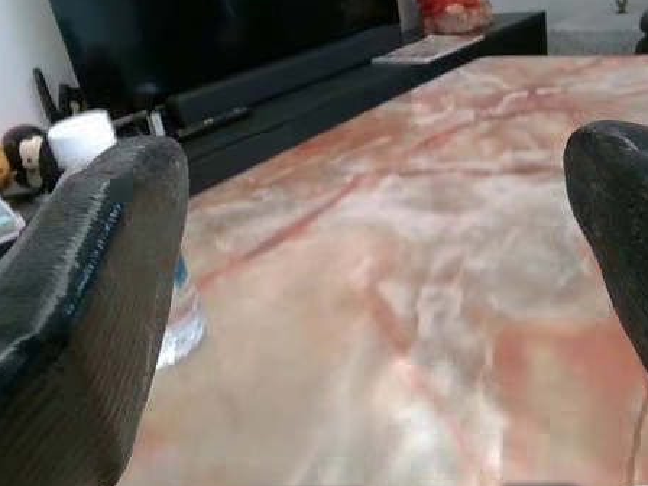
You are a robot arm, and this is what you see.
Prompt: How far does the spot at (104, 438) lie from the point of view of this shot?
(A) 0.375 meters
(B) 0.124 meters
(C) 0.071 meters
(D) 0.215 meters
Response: (C)

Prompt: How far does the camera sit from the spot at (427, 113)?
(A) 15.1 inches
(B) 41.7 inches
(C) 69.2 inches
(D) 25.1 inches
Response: (D)

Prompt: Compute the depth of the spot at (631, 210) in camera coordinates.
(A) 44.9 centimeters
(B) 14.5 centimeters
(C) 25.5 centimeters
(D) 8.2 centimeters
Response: (D)

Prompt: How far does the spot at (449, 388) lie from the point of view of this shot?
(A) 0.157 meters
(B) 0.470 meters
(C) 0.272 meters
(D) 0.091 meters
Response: (C)

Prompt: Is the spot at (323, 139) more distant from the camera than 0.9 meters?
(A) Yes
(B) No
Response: (B)

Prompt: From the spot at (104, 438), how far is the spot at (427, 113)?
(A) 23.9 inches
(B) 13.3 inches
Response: (A)

